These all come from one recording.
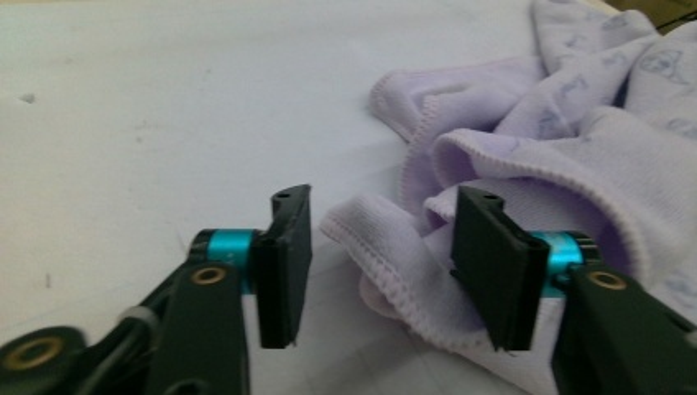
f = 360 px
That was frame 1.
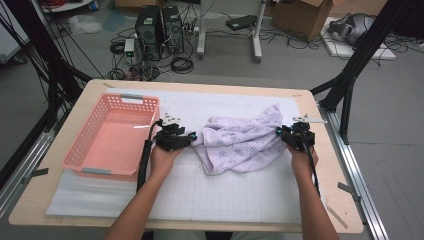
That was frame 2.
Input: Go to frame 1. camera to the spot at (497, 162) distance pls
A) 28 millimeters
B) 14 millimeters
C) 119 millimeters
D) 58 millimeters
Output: C
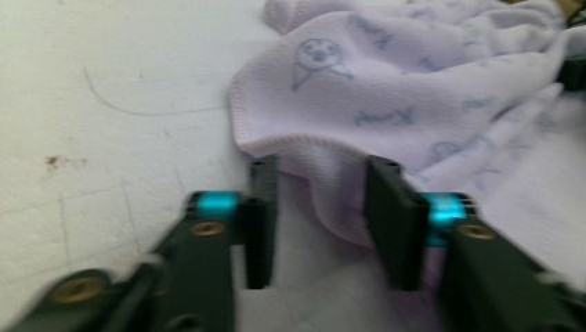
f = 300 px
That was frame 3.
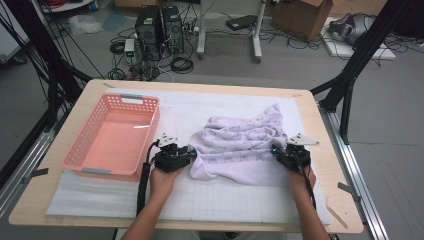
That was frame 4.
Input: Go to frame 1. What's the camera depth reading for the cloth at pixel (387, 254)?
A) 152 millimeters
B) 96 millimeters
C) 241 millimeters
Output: B
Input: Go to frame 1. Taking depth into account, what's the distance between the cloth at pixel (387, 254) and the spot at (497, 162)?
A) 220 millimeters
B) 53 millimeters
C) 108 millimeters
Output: B
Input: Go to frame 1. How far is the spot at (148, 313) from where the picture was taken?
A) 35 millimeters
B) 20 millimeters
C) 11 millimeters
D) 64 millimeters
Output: D
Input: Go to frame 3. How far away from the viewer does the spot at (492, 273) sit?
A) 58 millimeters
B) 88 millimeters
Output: A
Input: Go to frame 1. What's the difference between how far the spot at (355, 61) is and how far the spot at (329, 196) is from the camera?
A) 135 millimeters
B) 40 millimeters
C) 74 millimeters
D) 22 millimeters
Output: C
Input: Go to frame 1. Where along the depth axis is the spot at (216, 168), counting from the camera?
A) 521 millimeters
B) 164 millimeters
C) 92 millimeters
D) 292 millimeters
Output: B
